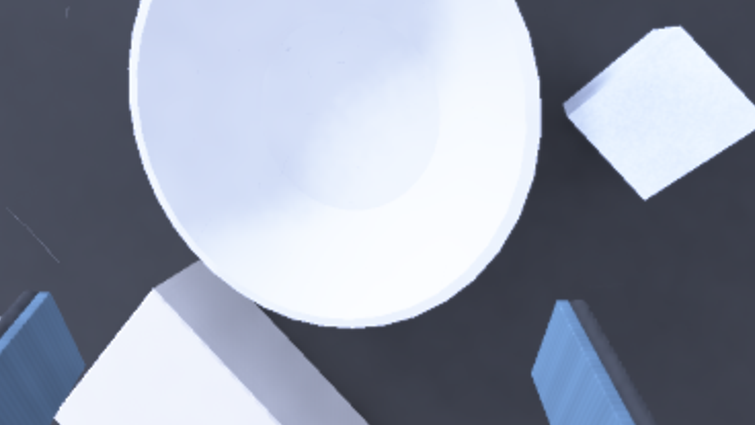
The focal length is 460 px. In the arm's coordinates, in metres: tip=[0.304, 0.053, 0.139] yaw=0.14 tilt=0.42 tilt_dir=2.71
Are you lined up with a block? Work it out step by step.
Block: at (661, 111)
Going straight down, the gripper lands at: (383, 239)
Gap right in the image ≈ 0.064 m
Gap up in the image ≈ 0.046 m
Image right, in the arm's axes = (cos(yaw), sin(yaw)) = (cos(0.14), sin(0.14)) = (0.990, 0.140)
Image up, in the arm's axes = (-sin(yaw), cos(yaw)) = (-0.140, 0.990)
Move = gap right * image right + gap up * image up = 0.064 * (0.990, 0.140) + 0.046 * (-0.140, 0.990) = (0.057, 0.054) m
Target = tip + move = (0.304, 0.053) + (0.057, 0.054) = (0.361, 0.107) m
Distance to move = sqrt(0.057^2 + 0.054^2) = 0.079 m
Lined up (within 0.02 m)? 0.079 >= 0.02, so no
